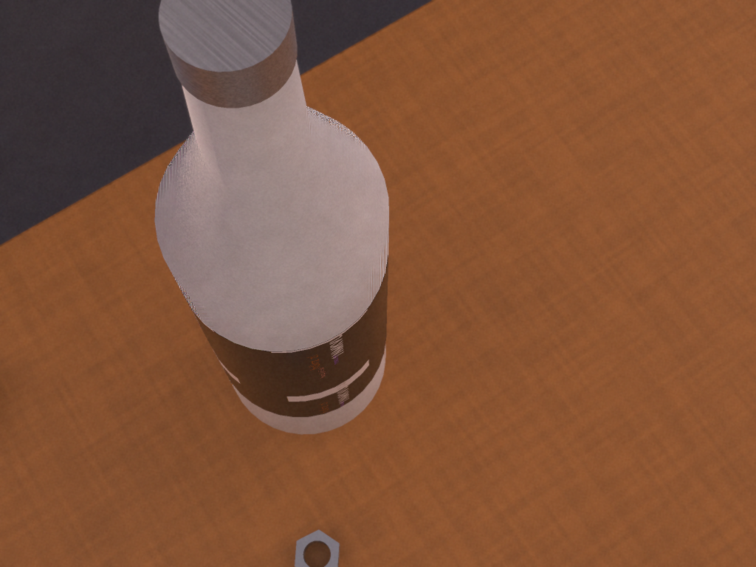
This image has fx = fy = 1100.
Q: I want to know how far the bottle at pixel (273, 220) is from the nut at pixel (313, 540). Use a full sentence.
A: The distance from the bottle at pixel (273, 220) to the nut at pixel (313, 540) is 226 millimetres.
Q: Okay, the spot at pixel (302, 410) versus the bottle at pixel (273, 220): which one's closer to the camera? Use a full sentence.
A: Between the spot at pixel (302, 410) and the bottle at pixel (273, 220), the one that comes first in depth is the bottle at pixel (273, 220).
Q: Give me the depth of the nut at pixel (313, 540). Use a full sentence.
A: The nut at pixel (313, 540) is at a depth of 494 millimetres.
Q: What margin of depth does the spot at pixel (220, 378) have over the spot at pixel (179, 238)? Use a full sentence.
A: Behind the spot at pixel (179, 238), at a greater camera distance, sits the spot at pixel (220, 378), by 193 millimetres.
